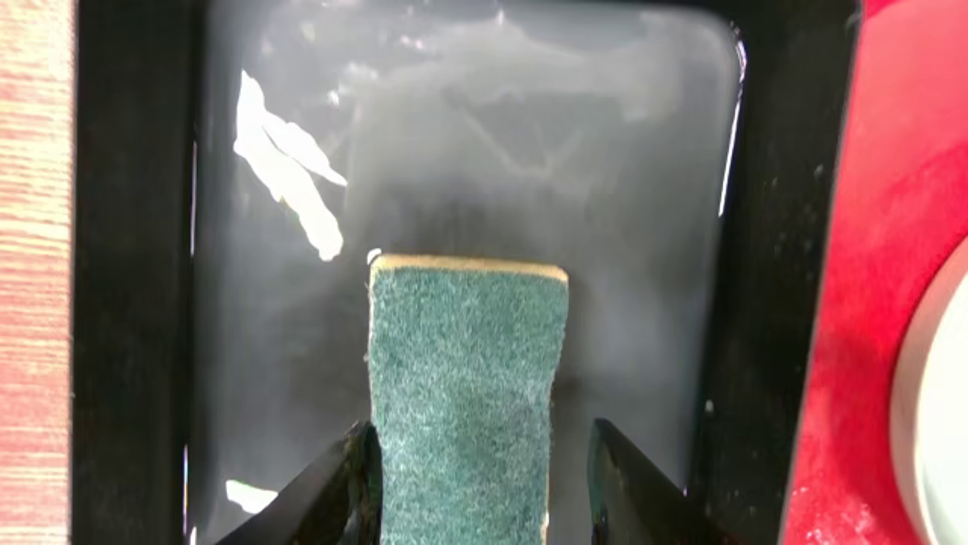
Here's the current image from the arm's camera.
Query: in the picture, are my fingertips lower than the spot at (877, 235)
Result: yes
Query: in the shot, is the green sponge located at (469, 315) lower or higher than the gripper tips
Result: higher
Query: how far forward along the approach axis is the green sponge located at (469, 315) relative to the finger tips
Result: 4 centimetres
